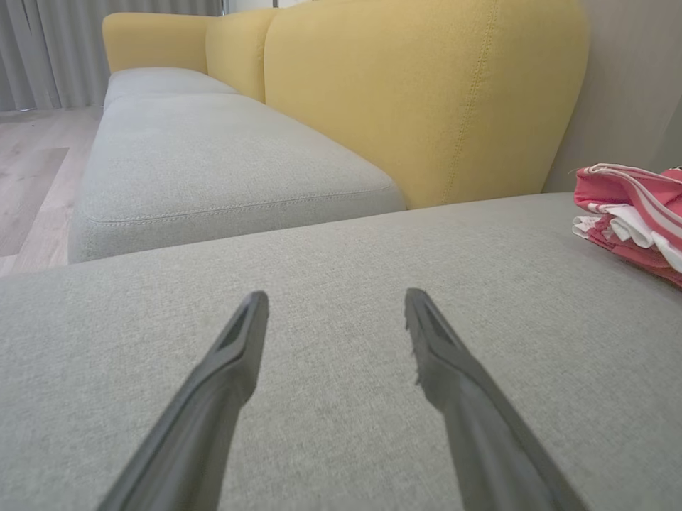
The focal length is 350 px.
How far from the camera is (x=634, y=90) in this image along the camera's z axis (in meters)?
0.63

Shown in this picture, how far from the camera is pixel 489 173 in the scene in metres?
0.67

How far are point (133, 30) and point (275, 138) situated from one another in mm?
2263

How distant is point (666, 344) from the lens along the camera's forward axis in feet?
0.82

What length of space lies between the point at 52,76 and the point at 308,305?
12.176 feet

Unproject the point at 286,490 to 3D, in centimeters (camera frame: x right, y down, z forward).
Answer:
(-2.4, 10.4, 14.7)

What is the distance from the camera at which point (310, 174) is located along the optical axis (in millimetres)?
619

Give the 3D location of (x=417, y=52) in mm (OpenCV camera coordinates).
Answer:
(141, -375, 654)

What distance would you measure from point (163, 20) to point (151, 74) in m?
0.60

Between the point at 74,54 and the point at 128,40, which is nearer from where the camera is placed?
the point at 128,40

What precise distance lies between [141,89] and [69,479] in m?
1.73

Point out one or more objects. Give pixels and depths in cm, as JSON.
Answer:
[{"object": "yellow backrest", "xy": [419, 91], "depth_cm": 66.1}]

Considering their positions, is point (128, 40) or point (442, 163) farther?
point (128, 40)

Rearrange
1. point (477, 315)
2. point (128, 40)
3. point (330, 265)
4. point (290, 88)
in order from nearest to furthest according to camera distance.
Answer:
1. point (477, 315)
2. point (330, 265)
3. point (290, 88)
4. point (128, 40)

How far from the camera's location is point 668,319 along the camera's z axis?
0.898 ft

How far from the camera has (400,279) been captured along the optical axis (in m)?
0.29

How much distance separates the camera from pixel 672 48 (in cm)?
56.4

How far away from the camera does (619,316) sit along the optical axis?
27.0 cm
